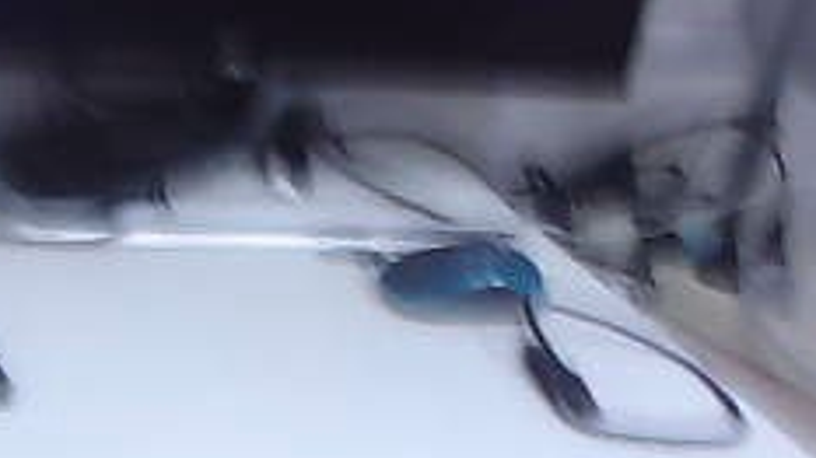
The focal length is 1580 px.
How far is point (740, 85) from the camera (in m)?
1.199
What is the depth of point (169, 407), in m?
0.754
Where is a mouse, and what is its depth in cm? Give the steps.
Location: (471, 277)
Opposite edges: (380, 285), (540, 273)
Span in pixels = √((540 - 380)² + (285 - 273)²) = 160 px
Real span ≈ 9.1 cm
Depth = focal length · real span / span in pixels = 1580 · 9.1 / 160 = 89.9 cm
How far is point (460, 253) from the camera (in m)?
0.898
